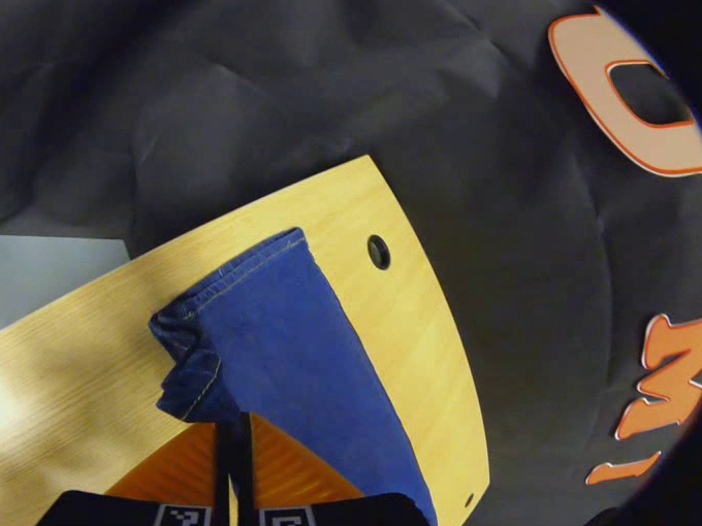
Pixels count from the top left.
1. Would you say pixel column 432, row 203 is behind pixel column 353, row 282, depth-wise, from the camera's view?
yep
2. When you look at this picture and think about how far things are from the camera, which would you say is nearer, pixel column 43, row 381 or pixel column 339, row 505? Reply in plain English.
Of pixel column 43, row 381 and pixel column 339, row 505, the shallower in depth is pixel column 339, row 505.
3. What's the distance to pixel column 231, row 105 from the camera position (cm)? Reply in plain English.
From where the picture was taken, pixel column 231, row 105 is about 48.7 cm away.
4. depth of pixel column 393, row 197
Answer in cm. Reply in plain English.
The scene depth at pixel column 393, row 197 is 59.9 cm.
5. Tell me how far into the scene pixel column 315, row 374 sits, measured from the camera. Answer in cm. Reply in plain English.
The image puts pixel column 315, row 374 at a depth of 33.9 cm.
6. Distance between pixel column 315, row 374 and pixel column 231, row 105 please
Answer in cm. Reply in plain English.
As the crow flies, pixel column 315, row 374 to pixel column 231, row 105 is 49.7 cm.
